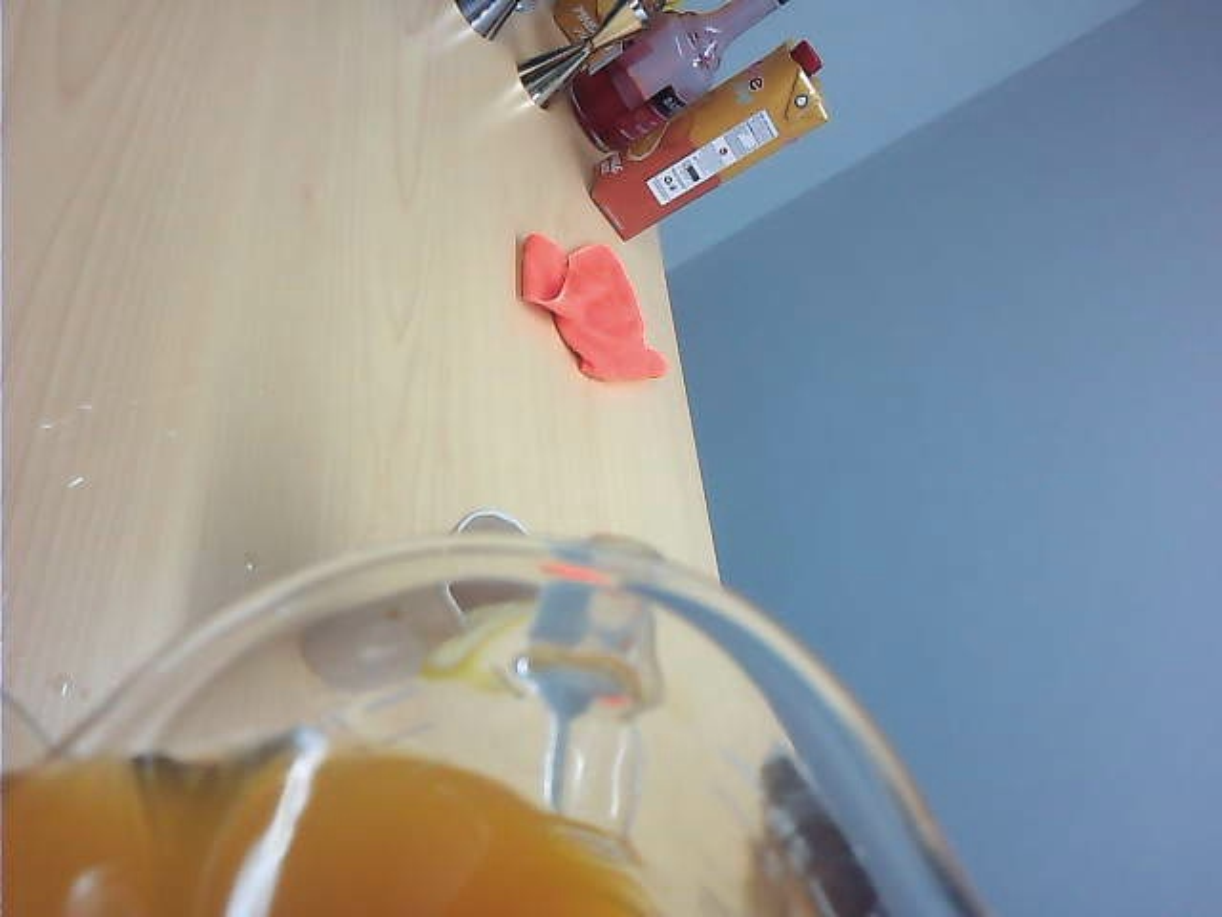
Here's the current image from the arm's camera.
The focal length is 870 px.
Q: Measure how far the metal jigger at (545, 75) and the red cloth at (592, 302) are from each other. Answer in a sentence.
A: The segment joining the metal jigger at (545, 75) and the red cloth at (592, 302) has a length of 0.28 m.
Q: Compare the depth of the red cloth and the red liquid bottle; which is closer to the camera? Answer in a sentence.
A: For the red cloth versus the red liquid bottle, closer to the camera is the red cloth.
